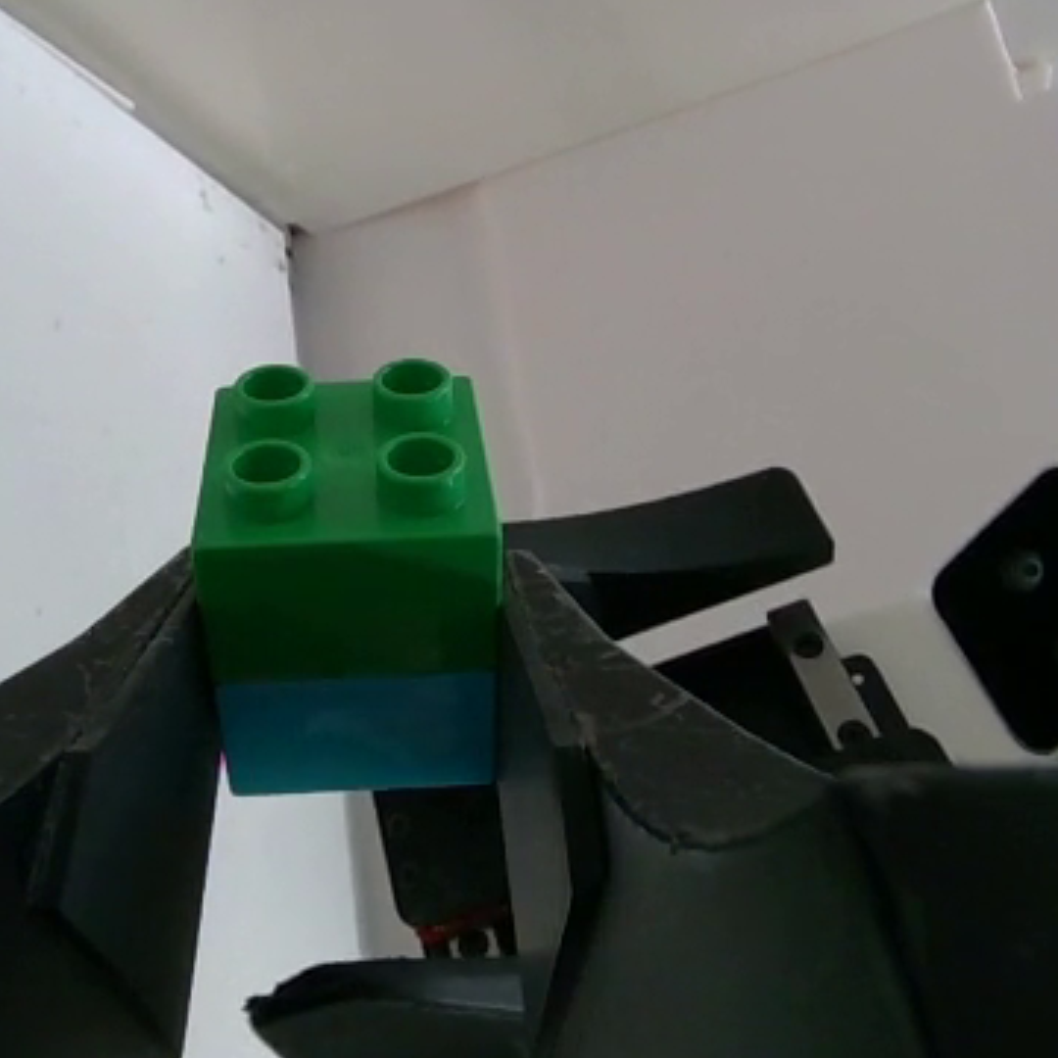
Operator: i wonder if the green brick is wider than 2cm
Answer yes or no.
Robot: Yes.
